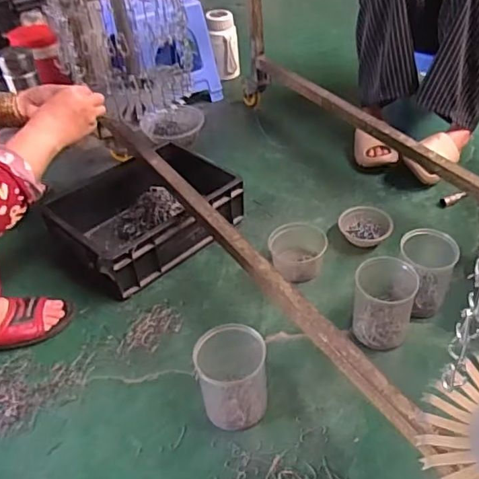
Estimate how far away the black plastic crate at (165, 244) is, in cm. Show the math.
Edge pixels: (72, 262), (218, 166)
Real span ~ 37.5 cm
Span in pixels = sqrt((218 - 72)**2 + (262 - 166)**2) = 175 px
Focal length ~ 520 px
Depth = focal length * real span / span in pixels = 520 * 37.5 / 175 = 111.4 cm
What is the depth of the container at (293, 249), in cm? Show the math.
Edge pixels: (297, 222), (297, 283)
Real span ~ 12.5 cm
Span in pixels = 283 - 222 = 61 px
Depth = focal length * real span / span in pixels = 520 * 12.5 / 61 = 106.6 cm
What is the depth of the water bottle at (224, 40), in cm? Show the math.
Edge pixels: (216, 8), (233, 79)
Real span ~ 23.1 cm
Span in pixels = sqrt((233 - 216)**2 + (79 - 8)**2) = 73 px
Depth = focal length * real span / span in pixels = 520 * 23.1 / 73 = 164.5 cm
